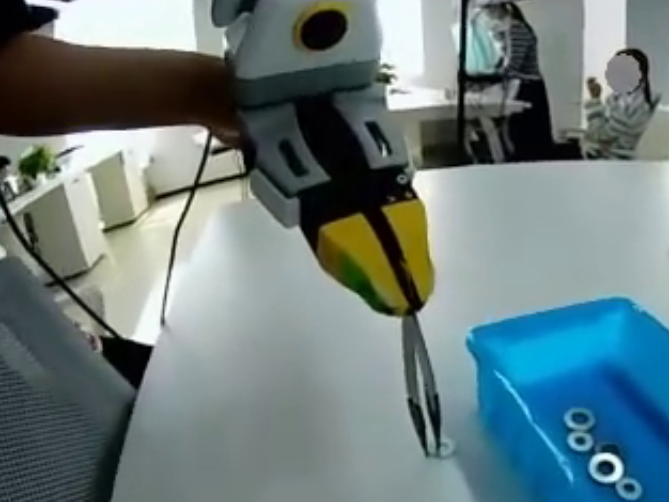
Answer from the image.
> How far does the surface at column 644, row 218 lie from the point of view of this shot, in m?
0.521 metres
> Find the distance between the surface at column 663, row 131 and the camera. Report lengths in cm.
312.9 centimetres
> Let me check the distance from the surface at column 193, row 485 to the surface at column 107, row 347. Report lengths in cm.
69.4 centimetres
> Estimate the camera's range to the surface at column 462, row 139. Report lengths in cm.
203.9 centimetres
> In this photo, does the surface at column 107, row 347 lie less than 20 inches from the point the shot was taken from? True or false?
false
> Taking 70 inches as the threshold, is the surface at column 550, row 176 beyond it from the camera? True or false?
false
